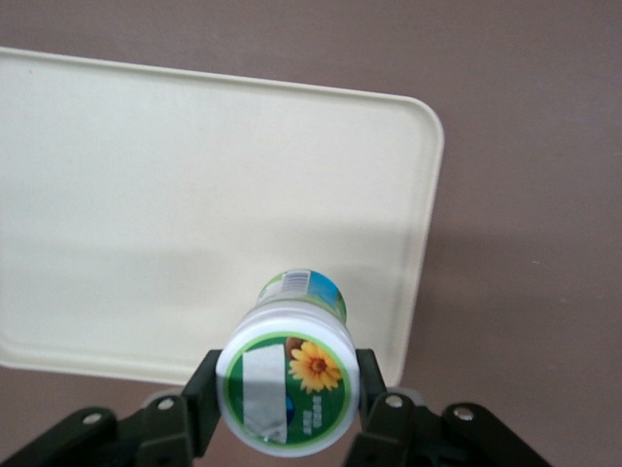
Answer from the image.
> Can you tell how far the green gum at column 288, row 378 is from the camera (m)?
Approximately 0.130 m.
> How far does the tray at column 146, row 214 lie from the point of view of this shot (m)?
Approximately 0.317 m.
> What's the depth to the surface at column 465, row 161 (m)?
Approximately 0.310 m.
> How far is the tray at column 146, row 214 located from the surface at column 109, row 270 (m)?
Approximately 0.063 m.
> What's the camera's distance to the surface at column 109, row 270 (m)?
Approximately 0.328 m.
> Estimate depth: the surface at column 56, row 262. Give it in m.
Approximately 0.327 m.
> What's the range from the camera to the surface at column 280, row 164 (m)?
Approximately 0.309 m.
